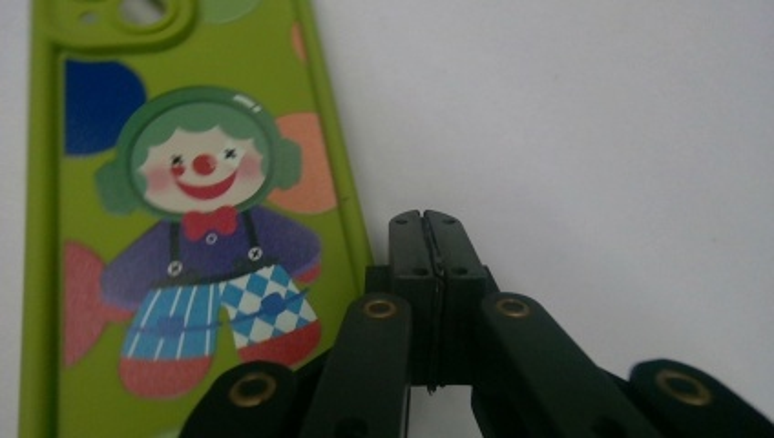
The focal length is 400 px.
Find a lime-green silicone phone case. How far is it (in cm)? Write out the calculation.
Location: (199, 254)
Edges: (28, 219), (360, 219)
Apparent span = 360 - 28 = 332 px
Actual span: about 7.2 cm
Depth = focal length * actual span / apparent span = 400 * 7.2 / 332 = 8.7 cm
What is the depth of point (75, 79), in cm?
9.6
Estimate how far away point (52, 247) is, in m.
0.084
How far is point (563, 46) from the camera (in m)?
0.157
